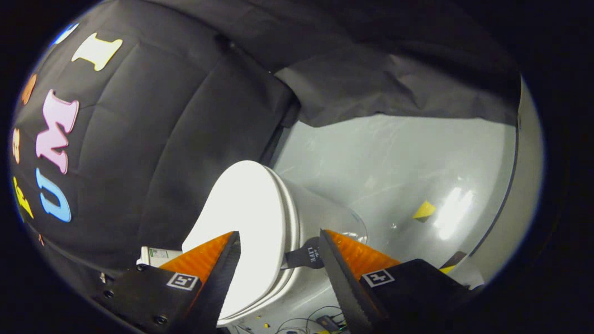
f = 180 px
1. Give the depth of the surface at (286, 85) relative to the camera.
I'd say 74.8cm.
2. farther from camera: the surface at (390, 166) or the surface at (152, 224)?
My answer is the surface at (152, 224).
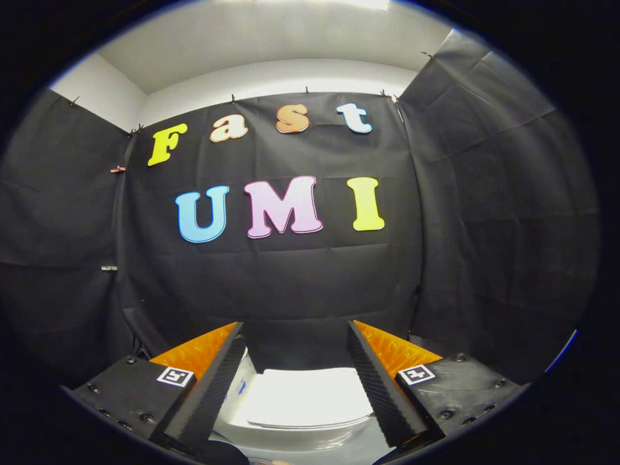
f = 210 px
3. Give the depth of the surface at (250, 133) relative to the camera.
I'd say 108.7cm.
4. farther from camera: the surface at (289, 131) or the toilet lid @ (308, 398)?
My answer is the surface at (289, 131).
